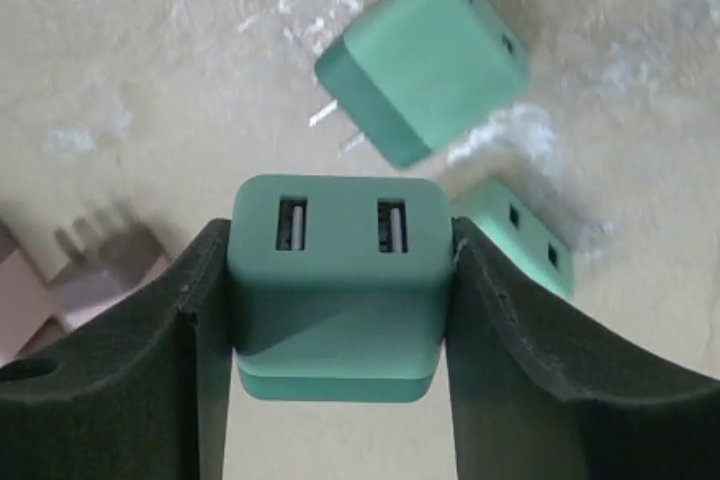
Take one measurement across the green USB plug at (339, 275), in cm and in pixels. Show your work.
Actual span: about 4.5 cm
Edge pixels: (336, 399), (343, 177)
Span in pixels = sqrt((343 - 336)^2 + (399 - 177)^2) = 222 px
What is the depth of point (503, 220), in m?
0.206
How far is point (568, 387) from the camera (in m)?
0.067
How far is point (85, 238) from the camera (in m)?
0.285
